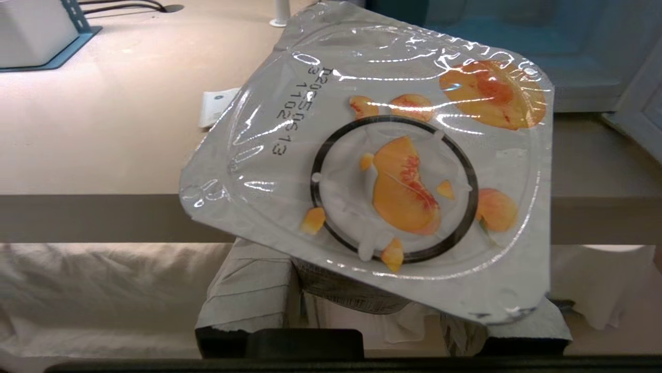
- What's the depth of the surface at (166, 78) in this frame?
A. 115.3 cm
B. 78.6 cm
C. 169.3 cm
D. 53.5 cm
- D
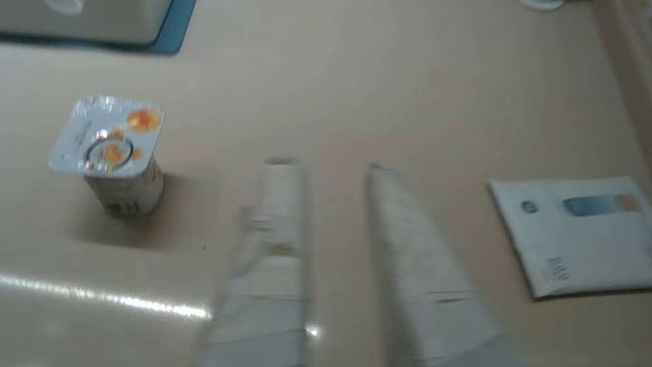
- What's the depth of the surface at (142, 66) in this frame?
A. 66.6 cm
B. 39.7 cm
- B
